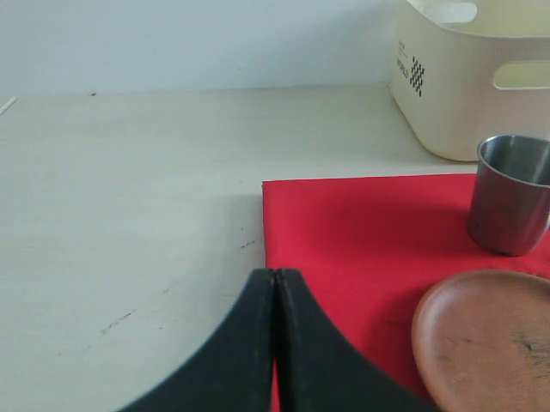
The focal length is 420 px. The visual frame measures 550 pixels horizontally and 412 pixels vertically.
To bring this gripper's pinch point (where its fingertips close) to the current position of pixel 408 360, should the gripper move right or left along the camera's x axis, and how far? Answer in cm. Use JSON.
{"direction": "right", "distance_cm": 8.6}

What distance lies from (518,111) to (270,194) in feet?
0.829

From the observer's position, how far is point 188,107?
0.611 m

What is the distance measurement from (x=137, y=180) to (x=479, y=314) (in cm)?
34.9

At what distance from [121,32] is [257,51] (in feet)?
0.628

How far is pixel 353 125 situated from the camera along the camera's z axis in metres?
0.552

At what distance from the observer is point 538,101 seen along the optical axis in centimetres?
40.8

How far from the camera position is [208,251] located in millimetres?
370

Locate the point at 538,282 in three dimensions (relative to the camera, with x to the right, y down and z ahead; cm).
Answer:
(18.9, 6.8, 30.4)

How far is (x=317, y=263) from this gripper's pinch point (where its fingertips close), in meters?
0.229

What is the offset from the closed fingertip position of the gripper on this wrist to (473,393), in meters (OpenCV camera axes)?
(0.116, 0.090, 0.133)

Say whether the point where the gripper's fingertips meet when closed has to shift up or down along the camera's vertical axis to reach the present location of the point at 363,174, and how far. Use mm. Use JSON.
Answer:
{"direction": "up", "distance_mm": 45}

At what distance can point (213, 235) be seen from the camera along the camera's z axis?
0.387 meters

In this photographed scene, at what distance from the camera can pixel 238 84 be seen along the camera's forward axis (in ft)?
2.138

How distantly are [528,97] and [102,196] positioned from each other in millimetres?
430

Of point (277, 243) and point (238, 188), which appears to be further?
point (238, 188)

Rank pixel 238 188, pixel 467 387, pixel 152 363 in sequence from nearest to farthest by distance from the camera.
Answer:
pixel 467 387, pixel 152 363, pixel 238 188

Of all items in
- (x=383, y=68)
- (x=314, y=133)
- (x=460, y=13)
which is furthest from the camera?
(x=383, y=68)

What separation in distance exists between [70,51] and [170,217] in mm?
356

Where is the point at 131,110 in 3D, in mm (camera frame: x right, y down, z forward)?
(-203, -110, 607)

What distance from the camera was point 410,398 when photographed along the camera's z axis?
0.202 feet

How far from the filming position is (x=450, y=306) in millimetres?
301

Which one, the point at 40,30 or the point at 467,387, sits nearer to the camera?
the point at 467,387

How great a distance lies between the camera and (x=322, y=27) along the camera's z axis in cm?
60.6

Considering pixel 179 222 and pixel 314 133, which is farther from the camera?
pixel 314 133

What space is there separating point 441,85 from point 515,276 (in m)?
0.232

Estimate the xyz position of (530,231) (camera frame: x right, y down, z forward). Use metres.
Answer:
(0.197, 0.034, 0.327)
